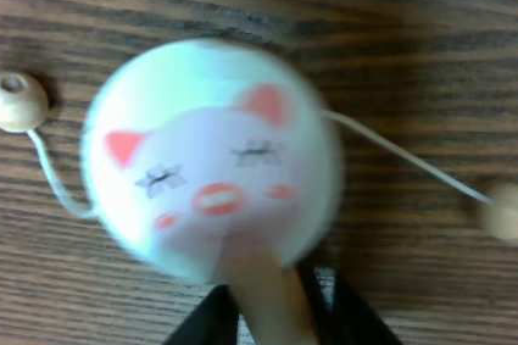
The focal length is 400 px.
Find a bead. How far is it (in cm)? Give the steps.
Position in the image: (15, 101)
Edge pixels: (14, 72), (14, 132)
Span in the image = 132 - 72 = 60 px
Real span ≈ 1.2 cm
Distance = focal length × real span / span in the image = 400 × 1.2 / 60 = 8.0 cm
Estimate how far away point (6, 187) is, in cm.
9.4
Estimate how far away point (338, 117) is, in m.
0.080
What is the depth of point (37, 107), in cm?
8.3
